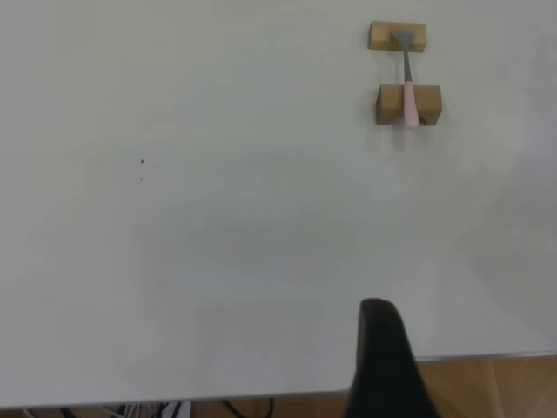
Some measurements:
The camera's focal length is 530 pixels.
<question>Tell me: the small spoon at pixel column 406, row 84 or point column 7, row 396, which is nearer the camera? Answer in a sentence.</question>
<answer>Point column 7, row 396 is the nearer one.</answer>
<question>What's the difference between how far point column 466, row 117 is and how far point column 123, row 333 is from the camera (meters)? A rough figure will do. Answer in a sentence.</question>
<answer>Point column 466, row 117 sits 0.10 metres further back.</answer>
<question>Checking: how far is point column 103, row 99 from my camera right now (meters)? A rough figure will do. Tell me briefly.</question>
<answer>Looks like 0.57 metres.</answer>
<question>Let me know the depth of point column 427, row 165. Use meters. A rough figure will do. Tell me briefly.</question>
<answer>Looks like 0.54 metres.</answer>
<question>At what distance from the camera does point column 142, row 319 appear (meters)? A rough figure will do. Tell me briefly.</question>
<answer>Roughly 0.47 metres from the viewpoint.</answer>
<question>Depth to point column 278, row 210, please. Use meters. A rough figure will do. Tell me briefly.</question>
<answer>Close to 0.52 metres.</answer>
